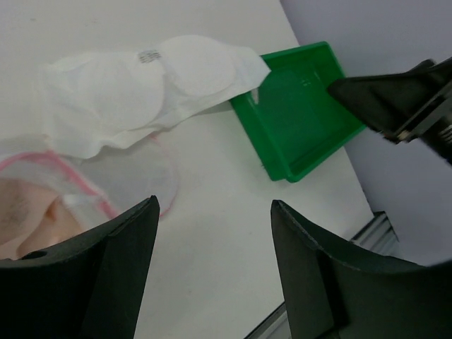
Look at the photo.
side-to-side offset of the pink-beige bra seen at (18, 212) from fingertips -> left 194 mm
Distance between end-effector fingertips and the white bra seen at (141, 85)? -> 351 mm
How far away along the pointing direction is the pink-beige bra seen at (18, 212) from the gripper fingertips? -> 53 mm
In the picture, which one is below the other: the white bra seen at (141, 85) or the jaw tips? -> the jaw tips
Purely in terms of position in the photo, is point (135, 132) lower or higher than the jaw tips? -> higher
